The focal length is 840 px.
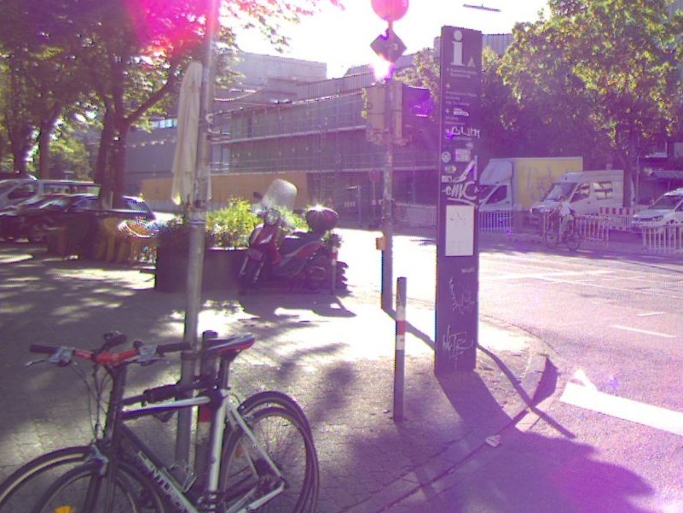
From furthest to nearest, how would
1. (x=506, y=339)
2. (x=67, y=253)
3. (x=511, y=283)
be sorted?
(x=67, y=253) > (x=511, y=283) > (x=506, y=339)

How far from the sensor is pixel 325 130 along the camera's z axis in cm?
6377

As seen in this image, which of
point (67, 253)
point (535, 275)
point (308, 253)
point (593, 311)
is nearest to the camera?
point (593, 311)

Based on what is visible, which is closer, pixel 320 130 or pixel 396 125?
pixel 396 125

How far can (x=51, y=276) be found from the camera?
44.5 feet

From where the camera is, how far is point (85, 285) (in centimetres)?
1217

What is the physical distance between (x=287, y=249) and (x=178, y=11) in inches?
419

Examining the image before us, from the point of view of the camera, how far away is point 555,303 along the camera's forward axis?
38.9ft

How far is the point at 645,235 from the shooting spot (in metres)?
25.7

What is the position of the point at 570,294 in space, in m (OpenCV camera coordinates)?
(3.57, 0.59, 12.82)

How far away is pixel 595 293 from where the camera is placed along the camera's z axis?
41.8 ft

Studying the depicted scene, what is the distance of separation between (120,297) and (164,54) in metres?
14.2

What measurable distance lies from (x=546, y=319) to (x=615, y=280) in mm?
4645

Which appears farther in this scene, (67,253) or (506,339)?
(67,253)

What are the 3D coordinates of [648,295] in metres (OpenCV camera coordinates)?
(4.68, 0.60, 12.30)

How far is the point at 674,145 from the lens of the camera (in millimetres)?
68592

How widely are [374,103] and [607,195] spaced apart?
26871 millimetres

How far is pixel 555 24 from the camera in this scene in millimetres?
31728

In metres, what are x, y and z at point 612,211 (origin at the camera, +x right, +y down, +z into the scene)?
(11.23, -1.78, 33.54)

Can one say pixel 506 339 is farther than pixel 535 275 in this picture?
No

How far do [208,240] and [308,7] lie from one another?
10.1 metres

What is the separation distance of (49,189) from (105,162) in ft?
25.0

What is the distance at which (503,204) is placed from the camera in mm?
33113
